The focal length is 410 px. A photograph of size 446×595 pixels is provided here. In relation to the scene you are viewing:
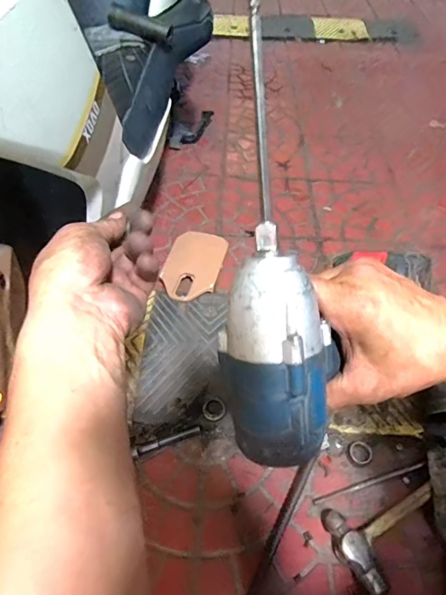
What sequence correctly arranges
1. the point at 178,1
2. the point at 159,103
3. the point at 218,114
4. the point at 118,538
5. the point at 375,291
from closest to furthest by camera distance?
the point at 118,538 → the point at 375,291 → the point at 159,103 → the point at 178,1 → the point at 218,114

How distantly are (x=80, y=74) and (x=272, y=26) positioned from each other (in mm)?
1874

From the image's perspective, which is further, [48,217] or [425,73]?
[425,73]

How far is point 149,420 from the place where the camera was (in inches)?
27.54

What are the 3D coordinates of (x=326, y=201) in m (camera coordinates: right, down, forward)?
(0.281, -0.259, 1.097)

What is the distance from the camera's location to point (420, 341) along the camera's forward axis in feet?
0.884

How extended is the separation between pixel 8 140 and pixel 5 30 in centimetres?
8.1

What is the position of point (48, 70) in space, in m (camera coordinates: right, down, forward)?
(-0.158, -0.206, 0.369)

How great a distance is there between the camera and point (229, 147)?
1287 millimetres

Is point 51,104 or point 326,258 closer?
point 51,104

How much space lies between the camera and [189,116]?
1416mm

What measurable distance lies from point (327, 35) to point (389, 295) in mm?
2059

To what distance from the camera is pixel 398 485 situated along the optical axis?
64.6cm

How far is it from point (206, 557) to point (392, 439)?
0.354m

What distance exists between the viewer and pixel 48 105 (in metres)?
0.380

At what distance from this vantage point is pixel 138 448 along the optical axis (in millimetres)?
657

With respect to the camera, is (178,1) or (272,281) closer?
(272,281)

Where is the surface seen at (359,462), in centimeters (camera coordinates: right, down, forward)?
(22.3, 26.8, 66.2)

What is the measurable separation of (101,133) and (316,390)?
16.04 inches

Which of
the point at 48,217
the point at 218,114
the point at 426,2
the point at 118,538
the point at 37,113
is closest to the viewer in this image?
the point at 118,538

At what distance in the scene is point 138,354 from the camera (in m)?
0.748

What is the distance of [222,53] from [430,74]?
87.3cm

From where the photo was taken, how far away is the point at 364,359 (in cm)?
27.6
